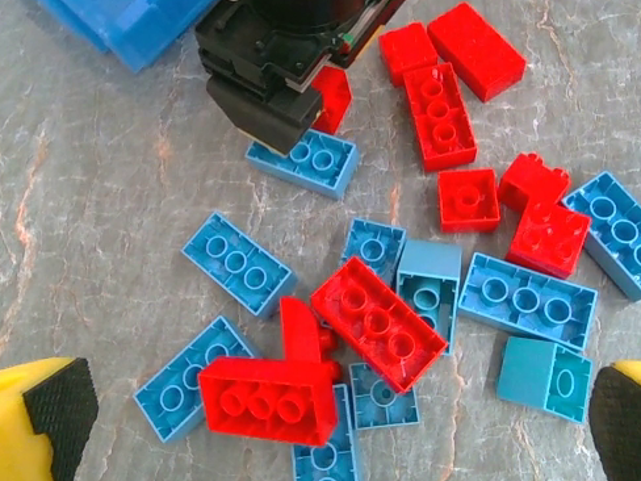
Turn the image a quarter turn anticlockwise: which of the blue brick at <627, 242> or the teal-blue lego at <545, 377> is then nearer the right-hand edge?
the teal-blue lego
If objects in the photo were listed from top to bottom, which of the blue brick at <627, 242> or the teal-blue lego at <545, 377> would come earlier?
the blue brick
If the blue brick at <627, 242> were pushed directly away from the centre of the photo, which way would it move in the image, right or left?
right
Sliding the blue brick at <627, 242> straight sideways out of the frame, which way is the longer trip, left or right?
left
